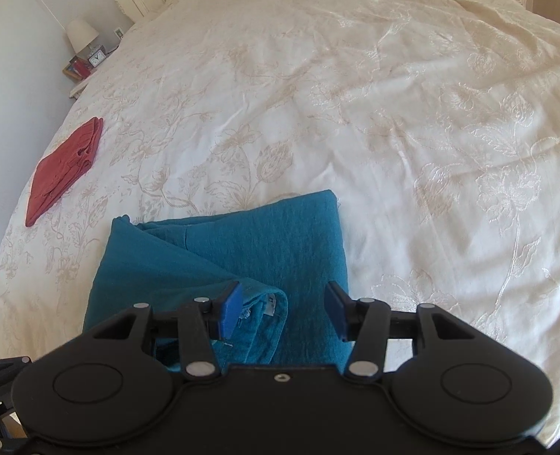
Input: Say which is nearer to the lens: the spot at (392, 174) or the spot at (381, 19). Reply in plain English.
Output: Of the two, the spot at (392, 174) and the spot at (381, 19), the one nearest the camera is the spot at (392, 174).
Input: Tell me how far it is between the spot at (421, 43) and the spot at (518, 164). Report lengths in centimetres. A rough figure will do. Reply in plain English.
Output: Going straight from the spot at (421, 43) to the spot at (518, 164) covers 29 centimetres.
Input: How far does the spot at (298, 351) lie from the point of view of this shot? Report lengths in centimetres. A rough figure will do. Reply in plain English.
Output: The depth of the spot at (298, 351) is 21 centimetres.
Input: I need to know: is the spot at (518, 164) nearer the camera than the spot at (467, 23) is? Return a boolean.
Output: True
